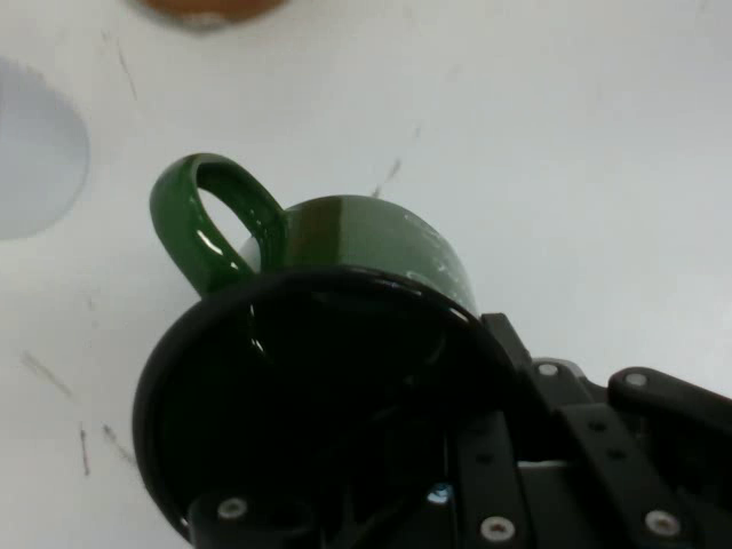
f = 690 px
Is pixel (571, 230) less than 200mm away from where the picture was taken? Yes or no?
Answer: No.
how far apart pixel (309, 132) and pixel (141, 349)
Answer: 162mm.
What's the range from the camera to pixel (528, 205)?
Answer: 391mm.
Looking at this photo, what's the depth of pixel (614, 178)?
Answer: 387mm.
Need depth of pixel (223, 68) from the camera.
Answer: 420mm.
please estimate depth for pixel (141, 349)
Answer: 408mm.
